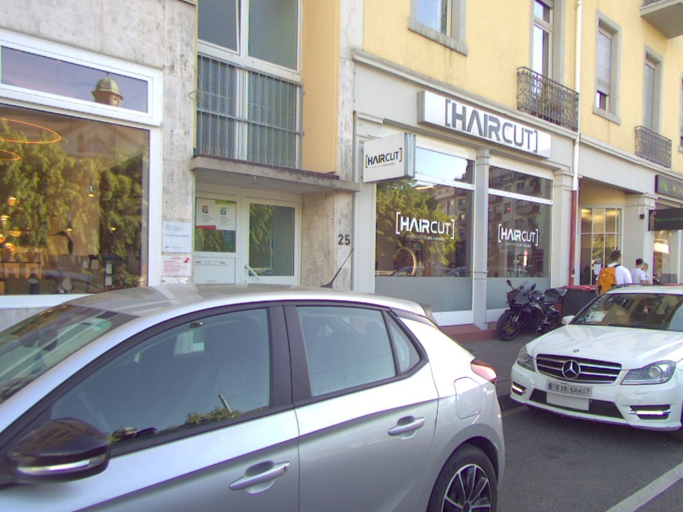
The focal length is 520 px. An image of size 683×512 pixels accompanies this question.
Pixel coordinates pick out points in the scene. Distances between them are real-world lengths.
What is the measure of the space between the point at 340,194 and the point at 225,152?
1.72 meters

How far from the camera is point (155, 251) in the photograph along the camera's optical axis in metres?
6.12

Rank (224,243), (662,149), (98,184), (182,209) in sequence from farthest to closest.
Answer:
(662,149)
(98,184)
(224,243)
(182,209)

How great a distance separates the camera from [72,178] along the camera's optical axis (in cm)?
997

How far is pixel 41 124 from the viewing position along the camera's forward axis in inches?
248

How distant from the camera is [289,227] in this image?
8719 mm

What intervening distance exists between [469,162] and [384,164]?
3.29 m

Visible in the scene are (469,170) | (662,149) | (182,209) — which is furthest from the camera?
(662,149)

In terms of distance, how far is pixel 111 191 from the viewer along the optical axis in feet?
26.2

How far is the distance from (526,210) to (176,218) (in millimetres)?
10828

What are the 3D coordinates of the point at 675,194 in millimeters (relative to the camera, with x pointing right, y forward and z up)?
(10465, 16031, 1864)

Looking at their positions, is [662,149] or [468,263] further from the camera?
[662,149]

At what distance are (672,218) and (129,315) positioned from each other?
16.3m

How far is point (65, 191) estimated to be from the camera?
1038 centimetres

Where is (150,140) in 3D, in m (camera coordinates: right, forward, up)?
(-2.12, 5.98, 1.24)

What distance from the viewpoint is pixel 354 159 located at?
803 cm

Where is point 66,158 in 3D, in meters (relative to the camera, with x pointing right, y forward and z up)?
(-5.29, 10.34, 1.79)

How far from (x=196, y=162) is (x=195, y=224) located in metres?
1.24

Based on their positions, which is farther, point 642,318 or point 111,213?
point 111,213

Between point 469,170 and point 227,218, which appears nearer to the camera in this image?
point 227,218

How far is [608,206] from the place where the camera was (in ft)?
54.2

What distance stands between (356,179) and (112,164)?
3.64m

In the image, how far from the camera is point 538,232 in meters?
11.5
